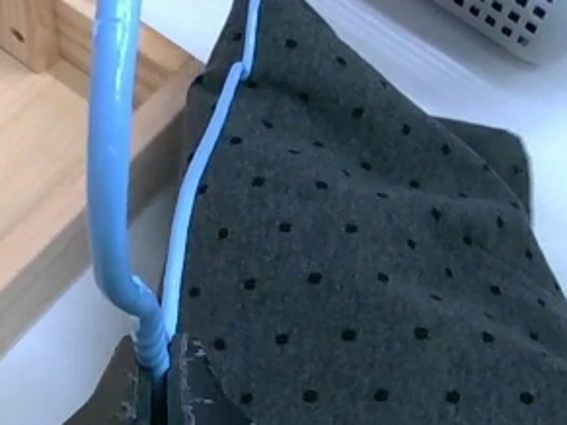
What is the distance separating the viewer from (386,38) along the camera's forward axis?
1.500ft

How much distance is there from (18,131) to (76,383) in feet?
0.45

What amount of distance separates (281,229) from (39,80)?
0.18 metres

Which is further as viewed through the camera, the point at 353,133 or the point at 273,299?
the point at 353,133

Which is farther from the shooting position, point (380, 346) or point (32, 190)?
point (32, 190)

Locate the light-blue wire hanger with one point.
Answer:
(119, 86)

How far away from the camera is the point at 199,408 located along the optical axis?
0.10 metres

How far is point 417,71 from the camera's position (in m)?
0.45

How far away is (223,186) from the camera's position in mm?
307

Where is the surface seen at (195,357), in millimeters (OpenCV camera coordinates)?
(-15, 25, 130)

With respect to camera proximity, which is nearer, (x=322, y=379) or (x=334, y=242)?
(x=322, y=379)

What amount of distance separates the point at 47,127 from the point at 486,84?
24.2cm

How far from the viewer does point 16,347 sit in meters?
0.33

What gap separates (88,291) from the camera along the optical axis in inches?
13.80

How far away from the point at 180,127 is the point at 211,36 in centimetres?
10.6

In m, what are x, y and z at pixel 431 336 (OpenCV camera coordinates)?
(0.052, 0.044, 0.283)

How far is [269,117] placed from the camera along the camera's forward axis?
32.7cm

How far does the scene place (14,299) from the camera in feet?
1.01
